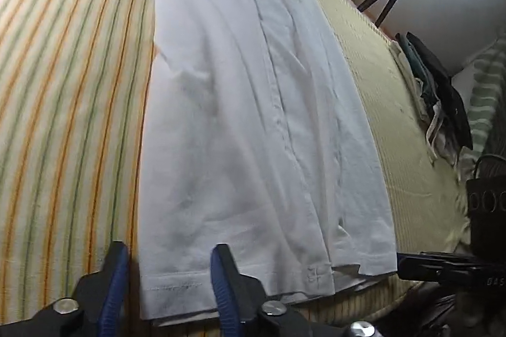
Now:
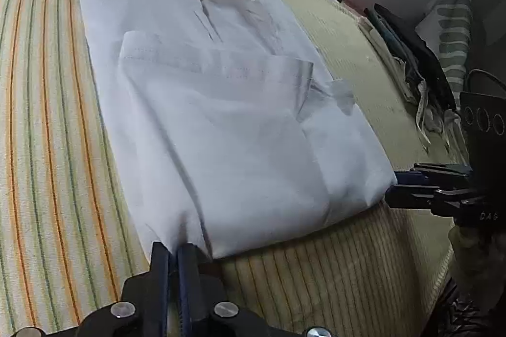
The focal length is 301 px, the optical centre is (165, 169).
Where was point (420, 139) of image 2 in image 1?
[426, 150]
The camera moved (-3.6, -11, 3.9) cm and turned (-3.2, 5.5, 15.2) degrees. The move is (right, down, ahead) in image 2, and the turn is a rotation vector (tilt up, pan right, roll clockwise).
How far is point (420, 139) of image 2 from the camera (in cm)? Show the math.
Same point in image 1: (426, 150)
Lens distortion: too large to triangulate
Depth ≈ 34.8 cm
